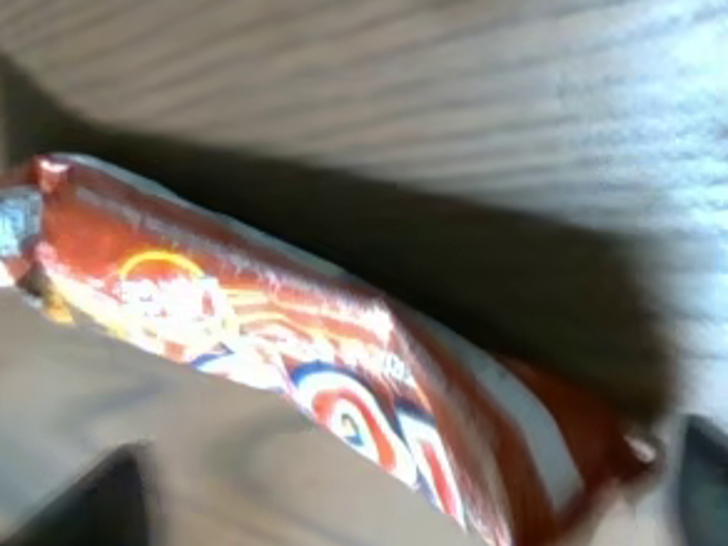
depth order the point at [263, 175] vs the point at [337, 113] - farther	point at [263, 175]
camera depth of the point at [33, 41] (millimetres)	172
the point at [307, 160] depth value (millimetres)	150
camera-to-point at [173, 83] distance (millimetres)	156
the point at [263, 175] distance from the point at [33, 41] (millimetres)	61
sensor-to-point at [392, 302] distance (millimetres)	136
